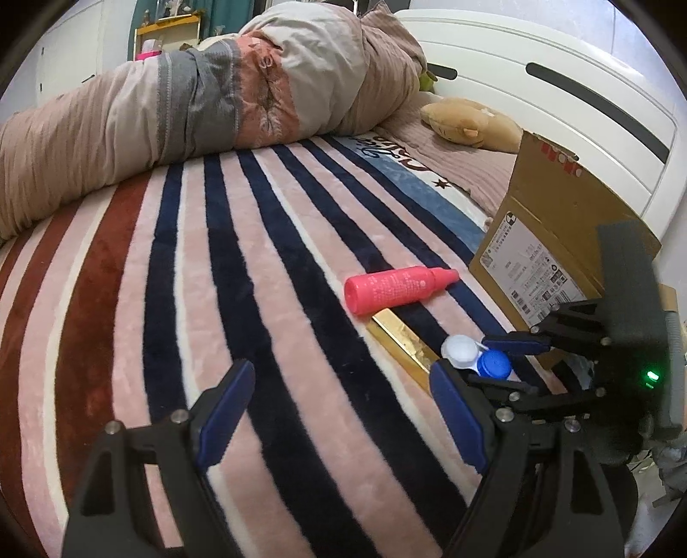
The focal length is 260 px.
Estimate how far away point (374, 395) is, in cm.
17.4
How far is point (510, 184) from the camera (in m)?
0.197
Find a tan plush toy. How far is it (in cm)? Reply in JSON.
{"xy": [461, 121], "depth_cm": 40.9}
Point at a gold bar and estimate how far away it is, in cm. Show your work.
Location: (397, 338)
Edges: (396, 360), (419, 338)
Span in the image = sqrt((419 - 396)**2 + (360 - 338)**2) = 32 px
True span ~ 2.4 cm
Depth = focal length * true span / span in the image = 260 * 2.4 / 32 = 19.5 cm
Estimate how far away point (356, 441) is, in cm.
14.9
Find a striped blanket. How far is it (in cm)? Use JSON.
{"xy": [132, 297], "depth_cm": 18.9}
